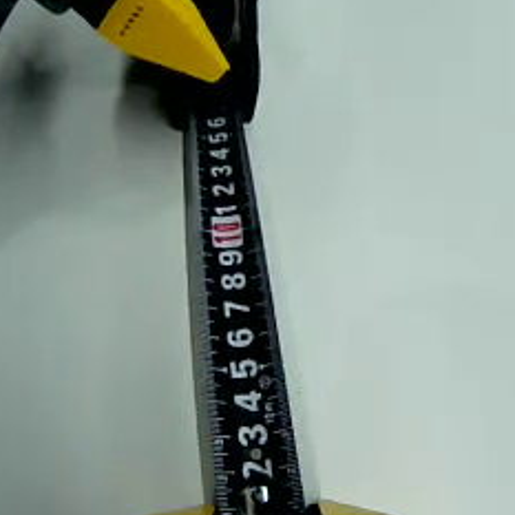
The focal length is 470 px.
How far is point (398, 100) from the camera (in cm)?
20.8
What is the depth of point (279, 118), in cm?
20.3
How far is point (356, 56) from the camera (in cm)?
22.9
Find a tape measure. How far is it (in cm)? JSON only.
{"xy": [244, 418], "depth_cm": 12.6}
